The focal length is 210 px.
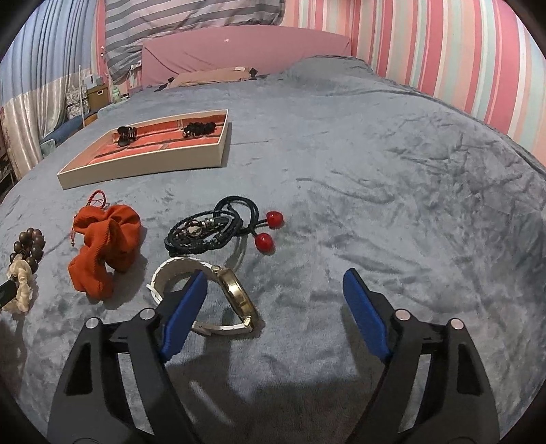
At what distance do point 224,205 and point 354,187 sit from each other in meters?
0.162

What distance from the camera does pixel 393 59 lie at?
0.998 meters

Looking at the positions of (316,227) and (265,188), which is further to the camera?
(265,188)

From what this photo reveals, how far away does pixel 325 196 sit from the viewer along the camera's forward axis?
0.790 ft

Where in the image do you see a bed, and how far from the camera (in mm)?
(375, 171), 287 mm

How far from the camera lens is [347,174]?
0.916ft

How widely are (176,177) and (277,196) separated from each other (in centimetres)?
14.2

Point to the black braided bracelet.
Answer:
(201,232)

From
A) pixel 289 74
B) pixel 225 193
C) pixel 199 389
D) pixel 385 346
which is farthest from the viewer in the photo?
pixel 289 74

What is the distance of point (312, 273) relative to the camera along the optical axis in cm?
16.9

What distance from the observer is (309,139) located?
37.4 cm

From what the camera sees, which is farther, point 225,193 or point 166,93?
point 166,93

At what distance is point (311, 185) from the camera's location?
0.253 metres

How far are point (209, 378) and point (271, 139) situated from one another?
37.0cm

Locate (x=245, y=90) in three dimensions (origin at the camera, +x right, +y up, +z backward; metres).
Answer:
(-0.135, 0.612, -0.884)

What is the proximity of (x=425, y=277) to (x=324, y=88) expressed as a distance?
2.985 ft

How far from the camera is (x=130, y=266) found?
155 millimetres

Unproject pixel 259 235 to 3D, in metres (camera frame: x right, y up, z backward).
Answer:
(-0.011, -0.015, -0.182)

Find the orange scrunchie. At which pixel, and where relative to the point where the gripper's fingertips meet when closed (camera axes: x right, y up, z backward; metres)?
[106, 246], offset (-0.118, 0.016, 0.016)

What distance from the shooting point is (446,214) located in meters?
0.217

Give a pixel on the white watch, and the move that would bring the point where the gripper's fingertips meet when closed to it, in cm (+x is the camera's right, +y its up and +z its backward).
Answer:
(235, 294), offset (-2.4, -1.0, 0.8)
